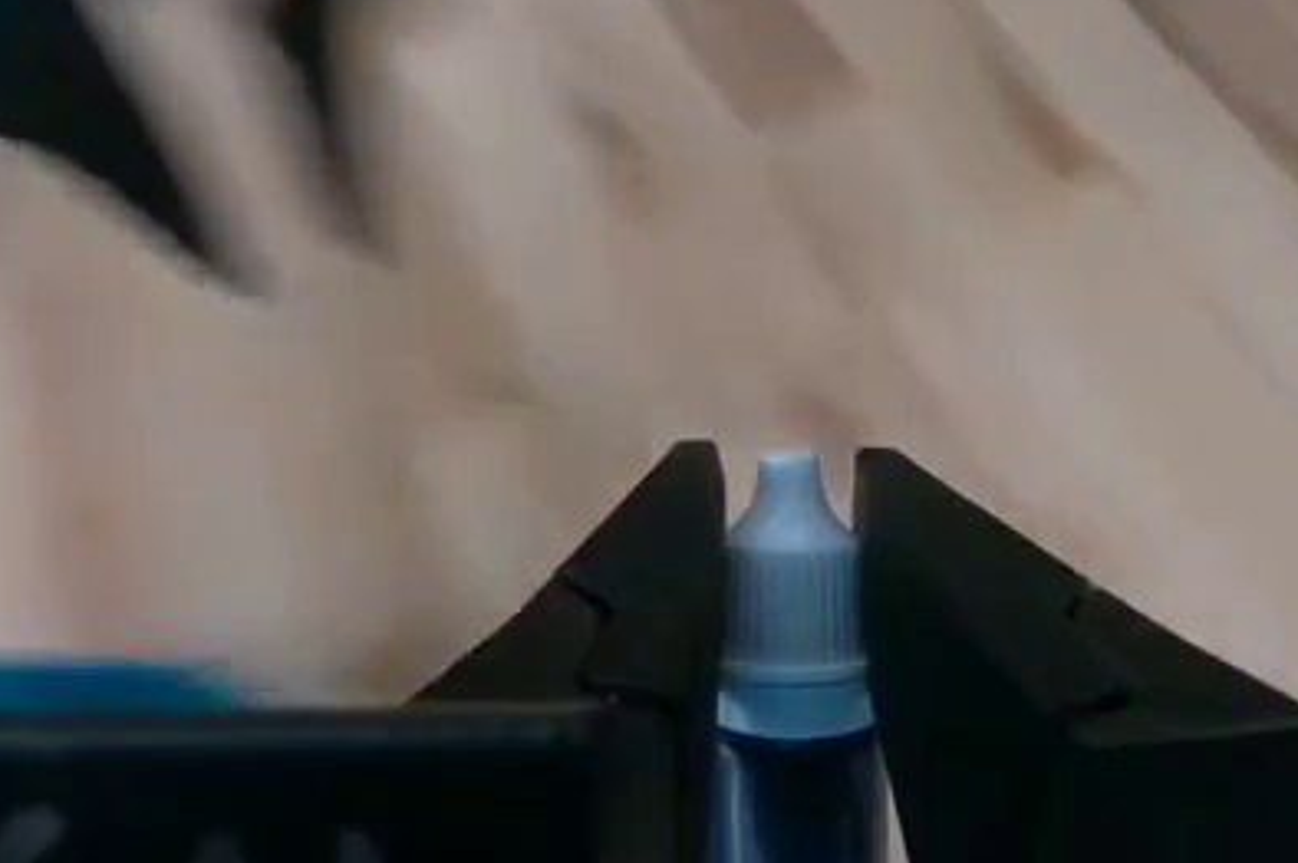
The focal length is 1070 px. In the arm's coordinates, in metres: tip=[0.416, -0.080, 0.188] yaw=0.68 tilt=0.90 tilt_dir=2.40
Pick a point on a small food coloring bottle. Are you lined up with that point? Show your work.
Small food coloring bottle: at (779, 624)
Spot straight below the gripper: (811, 505)
Gap right in the picture ≈ -0.003 m
Gap up in the picture ≈ -0.015 m
Picture right, in the arm's axes = (cos(yaw), sin(yaw)) = (cos(0.68), sin(0.68)) = (0.778, 0.629)
Picture up, in the arm's axes = (-sin(yaw), cos(yaw)) = (-0.629, 0.778)
Move = gap right × picture right + gap up × picture up = -0.003 × (0.778, 0.629) + (-0.015) × (-0.629, 0.778) = (0.007, -0.014) m
Goal = tip + move = (0.416, -0.080) + (0.007, -0.014) = (0.423, -0.094) m
Length of the move = √(0.007² + (-0.014)²) = 0.016 m
Lined up (within 0.02 m)? 0.016 < 0.02, so yes
